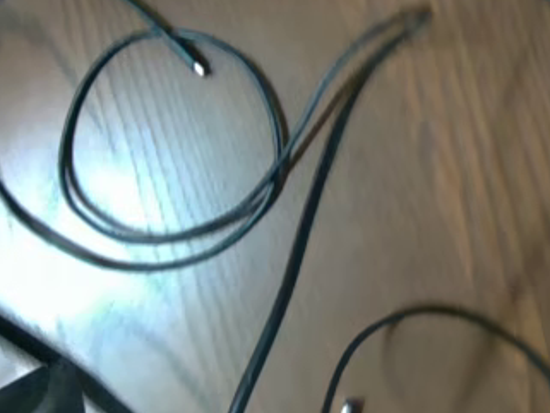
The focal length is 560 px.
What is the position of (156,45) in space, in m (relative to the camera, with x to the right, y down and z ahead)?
(-0.074, -0.103, 0.368)

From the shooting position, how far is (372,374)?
0.345 metres

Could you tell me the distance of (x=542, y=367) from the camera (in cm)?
32.8

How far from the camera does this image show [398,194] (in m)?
0.342

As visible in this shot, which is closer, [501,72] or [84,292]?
[501,72]

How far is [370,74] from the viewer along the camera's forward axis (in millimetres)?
345

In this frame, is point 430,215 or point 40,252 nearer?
point 430,215

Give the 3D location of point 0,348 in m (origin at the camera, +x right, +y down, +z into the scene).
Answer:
(-0.176, 0.092, 0.383)

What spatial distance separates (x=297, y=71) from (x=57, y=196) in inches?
6.86

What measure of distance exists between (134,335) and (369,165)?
185mm

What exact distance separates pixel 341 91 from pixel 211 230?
12.0 cm

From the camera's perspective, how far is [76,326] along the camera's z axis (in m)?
0.375

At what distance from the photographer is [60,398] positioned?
95 millimetres

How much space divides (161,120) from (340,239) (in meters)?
0.136

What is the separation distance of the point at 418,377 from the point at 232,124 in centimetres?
19.9

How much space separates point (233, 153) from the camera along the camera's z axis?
35.9 centimetres

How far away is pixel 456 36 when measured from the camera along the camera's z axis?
337mm

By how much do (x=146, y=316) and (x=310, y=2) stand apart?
0.225 m

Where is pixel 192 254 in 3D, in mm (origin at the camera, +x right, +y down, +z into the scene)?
(-51, 31, 363)

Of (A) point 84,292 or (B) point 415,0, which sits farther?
(A) point 84,292

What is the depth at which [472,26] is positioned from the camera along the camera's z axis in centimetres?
33.5
